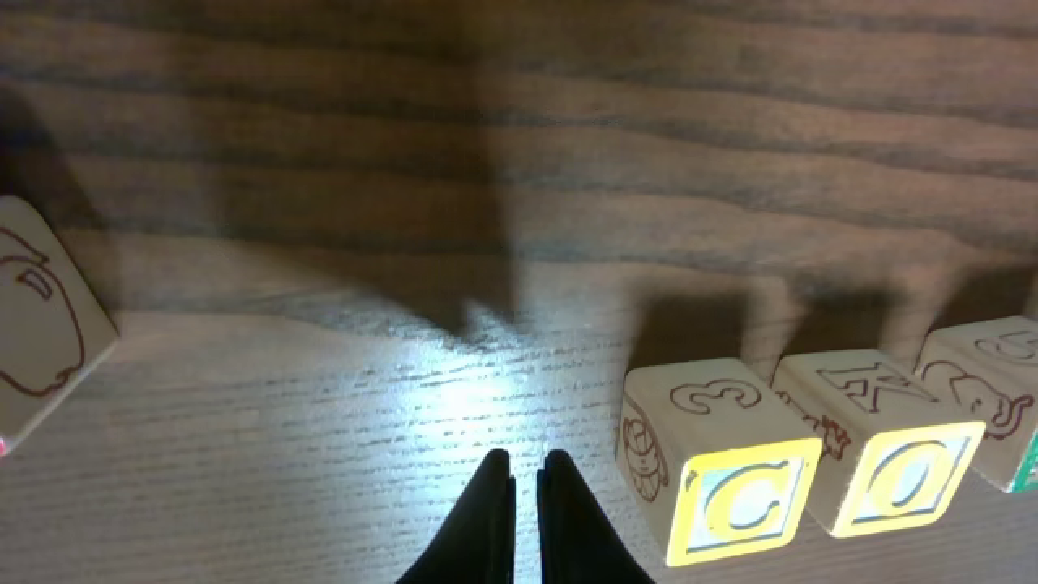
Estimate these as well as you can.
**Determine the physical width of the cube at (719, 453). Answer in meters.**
Around 0.043 m across.

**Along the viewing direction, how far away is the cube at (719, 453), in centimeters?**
It's 9.8 cm away.

